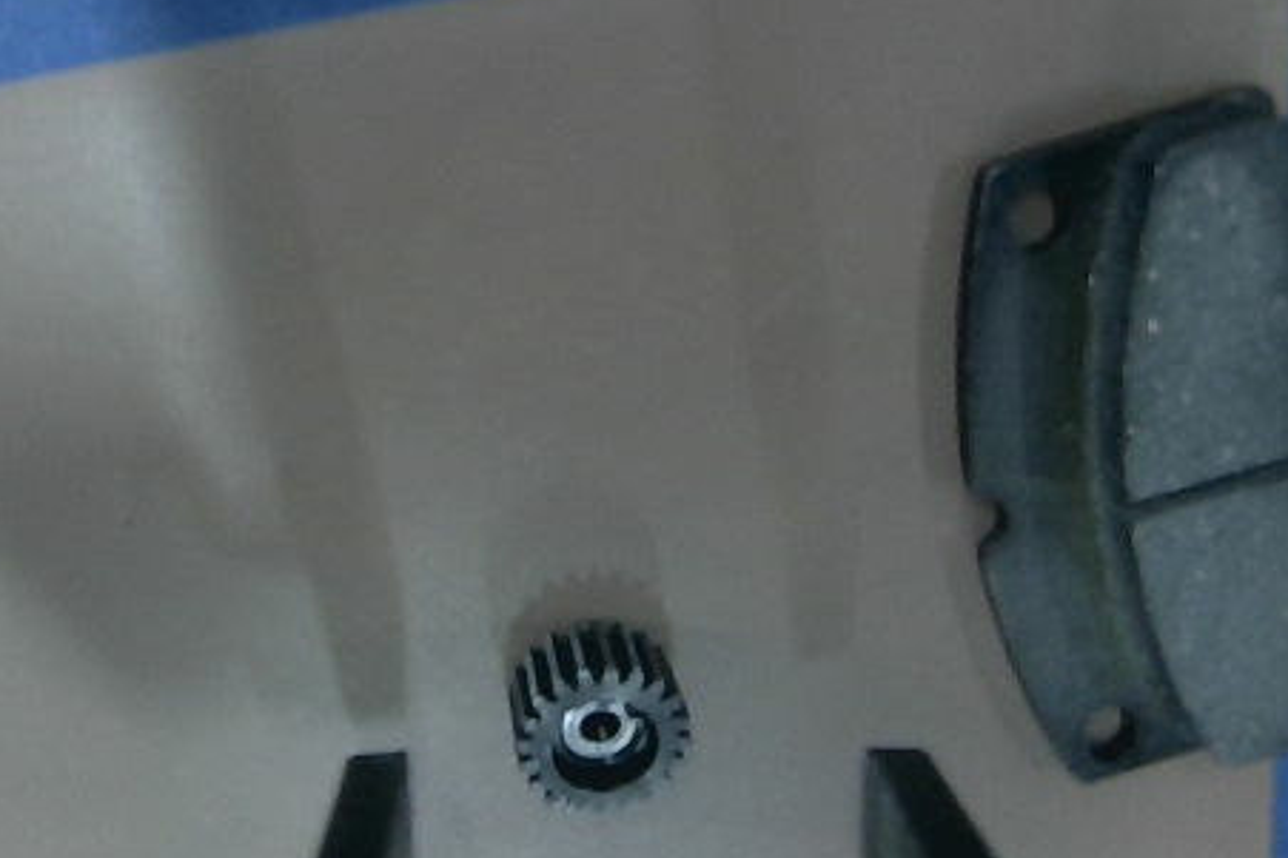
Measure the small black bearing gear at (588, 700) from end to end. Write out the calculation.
True size ≈ 2.2 cm
Edge pixels: (559, 633), (631, 798)
Apparent size = √((631 - 559)² + (798 - 633)²) = 180 px
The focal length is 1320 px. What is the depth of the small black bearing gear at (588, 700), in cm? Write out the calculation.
Depth = focal length × true size / apparent size = 1320 × 2.2 / 180 = 16.1 cm
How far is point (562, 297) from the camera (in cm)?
15.1
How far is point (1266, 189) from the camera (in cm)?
14.6
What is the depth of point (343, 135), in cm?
14.2
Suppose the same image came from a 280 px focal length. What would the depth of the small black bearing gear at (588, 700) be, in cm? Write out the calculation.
Depth = focal length × true size / apparent size = 280 × 2.2 / 180 = 3.4 cm
